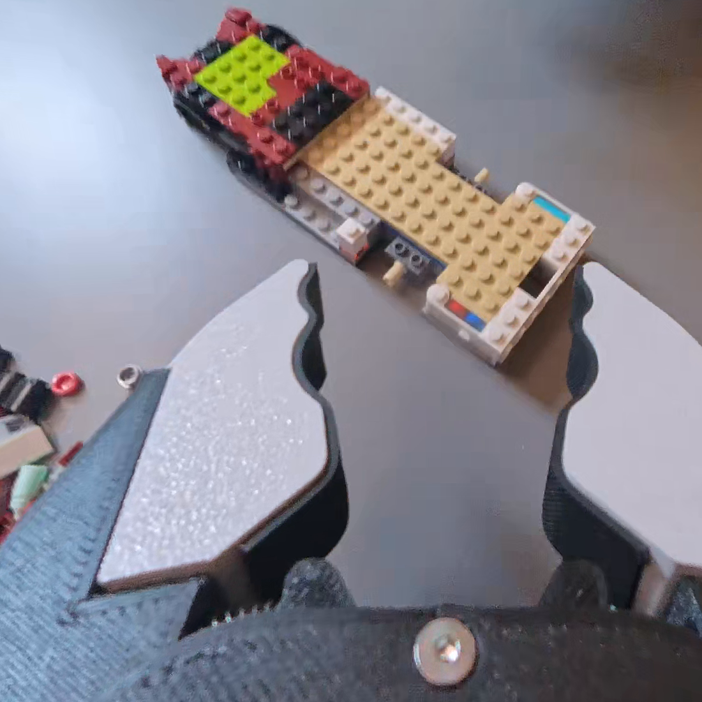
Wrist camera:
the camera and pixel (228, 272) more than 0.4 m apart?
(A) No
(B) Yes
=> A
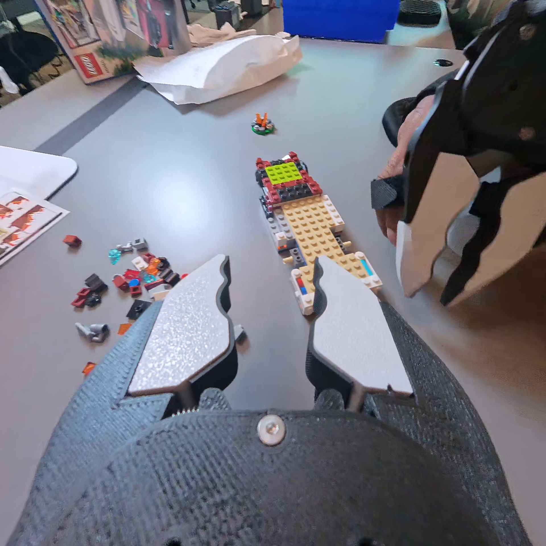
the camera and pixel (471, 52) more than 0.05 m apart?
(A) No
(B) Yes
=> B
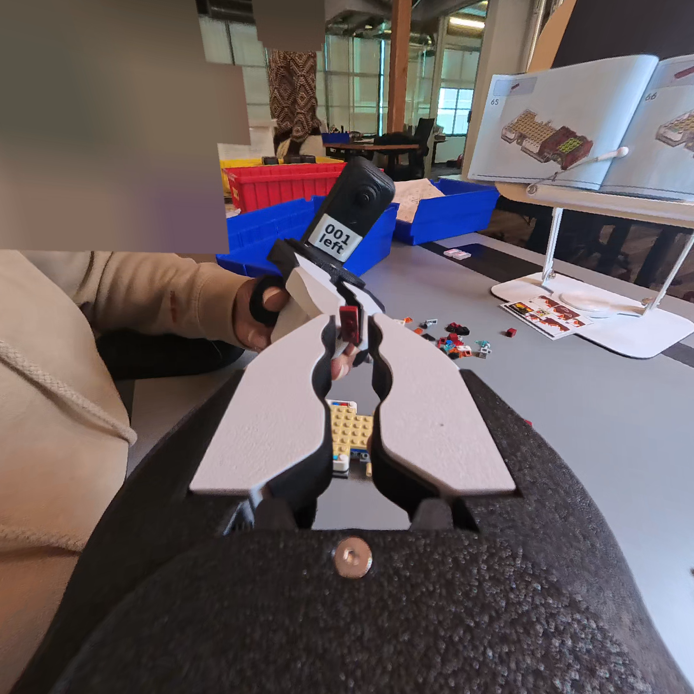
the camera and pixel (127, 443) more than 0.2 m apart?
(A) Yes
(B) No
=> A
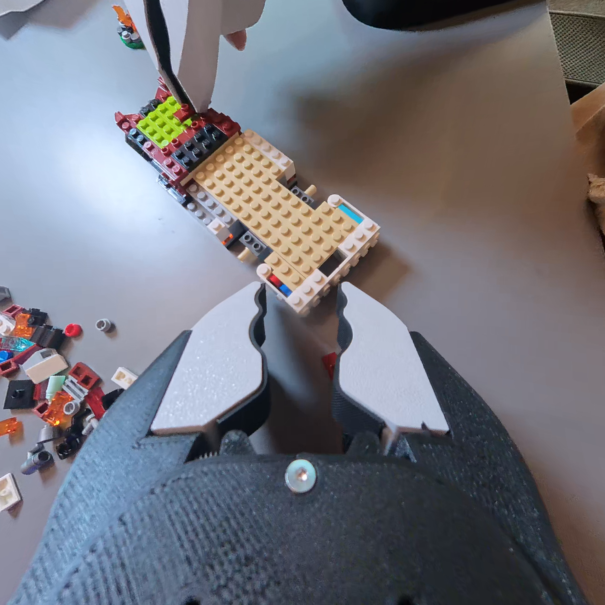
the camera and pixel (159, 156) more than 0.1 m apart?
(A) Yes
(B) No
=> A
